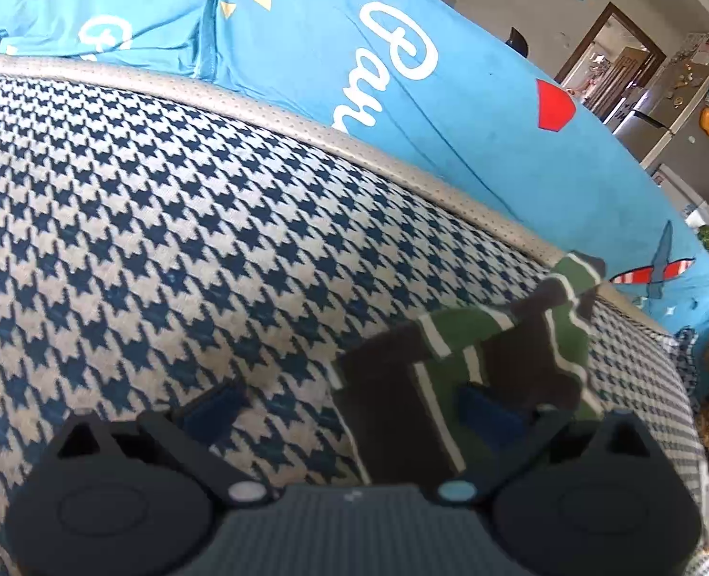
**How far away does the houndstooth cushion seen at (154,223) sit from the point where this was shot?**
~17.9 cm.

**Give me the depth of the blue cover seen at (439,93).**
~29.0 cm.

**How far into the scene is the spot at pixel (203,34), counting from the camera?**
~24.1 cm.

